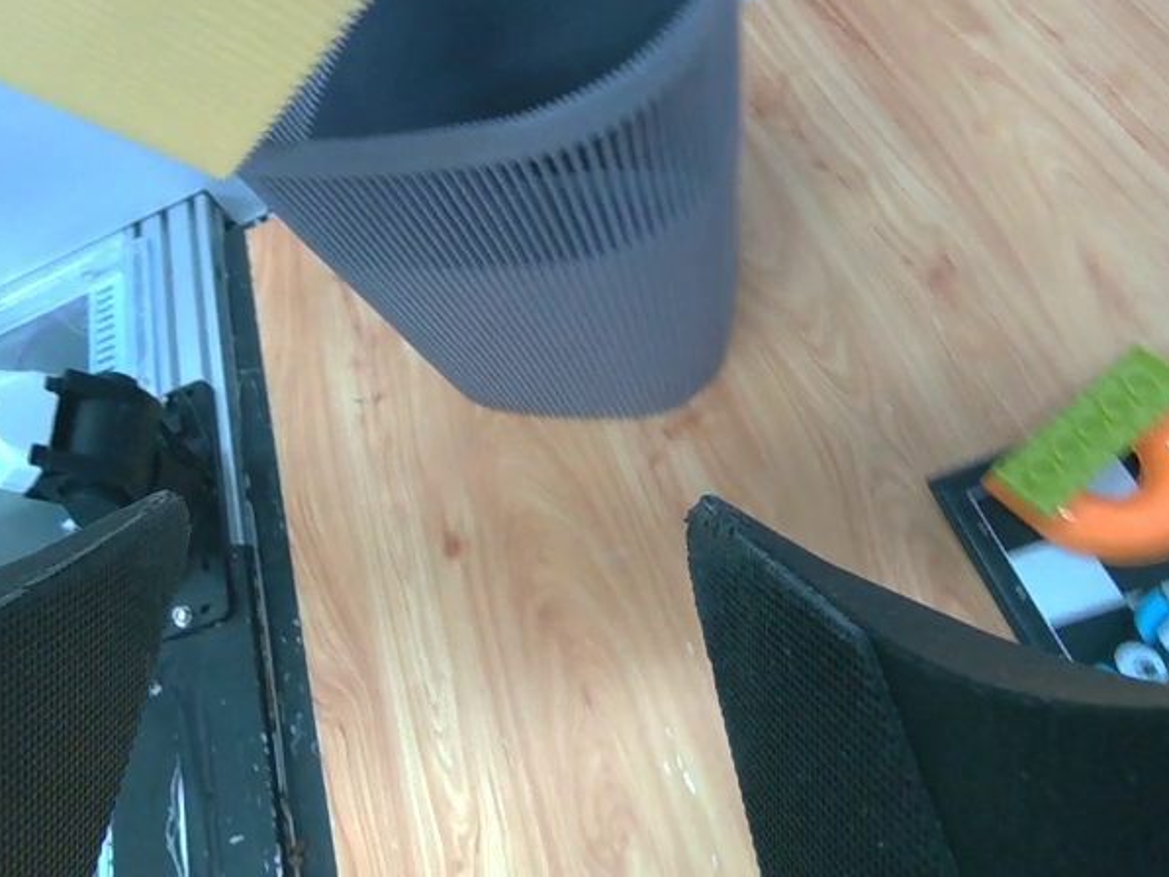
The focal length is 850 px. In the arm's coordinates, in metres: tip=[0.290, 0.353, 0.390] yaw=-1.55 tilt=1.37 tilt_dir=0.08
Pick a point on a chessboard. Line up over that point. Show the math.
Chessboard: at (1066, 598)
Going straight down, the gripper lands at: (664, 745)
Gap right in the picture ≈ 0.204 m
Gap up in the picture ≈ 0.057 m
Picture right, in the arm's axes = (cos(yaw), sin(yaw)) = (cos(-1.55), sin(-1.55)) = (0.021, -1.000)
Picture up, in the arm's axes = (-sin(yaw), cos(yaw)) = (1.000, 0.021)
Move = gap right * picture right + gap up * picture up = 0.204 * (0.021, -1.000) + 0.057 * (1.000, 0.021) = (0.061, -0.203) m
Goal = tip + move = (0.290, 0.353) + (0.061, -0.203) = (0.351, 0.150) m
Distance to move = sqrt(0.061^2 + (-0.203)^2) = 0.212 m
Lined up to begin with (within 0.02 m)? 0.212 >= 0.02, so no
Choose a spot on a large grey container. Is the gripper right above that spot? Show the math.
Large grey container: at (496, 163)
Going straight down, the gripper lands at: (664, 745)
Gap right in the picture ≈ -0.012 m
Gap up in the picture ≈ 0.166 m
Picture right, in the arm's axes = (cos(yaw), sin(yaw)) = (cos(-1.55), sin(-1.55)) = (0.021, -1.000)
Picture up, in the arm's axes = (-sin(yaw), cos(yaw)) = (1.000, 0.021)
Move = gap right * picture right + gap up * picture up = -0.012 * (0.021, -1.000) + 0.166 * (1.000, 0.021) = (0.166, 0.015) m
Goal = tip + move = (0.290, 0.353) + (0.166, 0.015) = (0.456, 0.368) m
Distance to move = sqrt(0.166^2 + 0.015^2) = 0.167 m
Lined up (within 0.02 m)? 0.167 >= 0.02, so no
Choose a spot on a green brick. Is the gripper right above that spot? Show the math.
Green brick: at (1142, 388)
Going straight down, the gripper lands at: (664, 745)
Gap right in the picture ≈ 0.254 m
Gap up in the picture ≈ 0.148 m
Picture right, in the arm's axes = (cos(yaw), sin(yaw)) = (cos(-1.55), sin(-1.55)) = (0.021, -1.000)
Picture up, in the arm's axes = (-sin(yaw), cos(yaw)) = (1.000, 0.021)
Move = gap right * picture right + gap up * picture up = 0.254 * (0.021, -1.000) + 0.148 * (1.000, 0.021) = (0.153, -0.251) m
Goal = tip + move = (0.290, 0.353) + (0.153, -0.251) = (0.443, 0.102) m
Distance to move = sqrt(0.153^2 + (-0.251)^2) = 0.294 m
Lined up (within 0.02 m)? 0.294 >= 0.02, so no
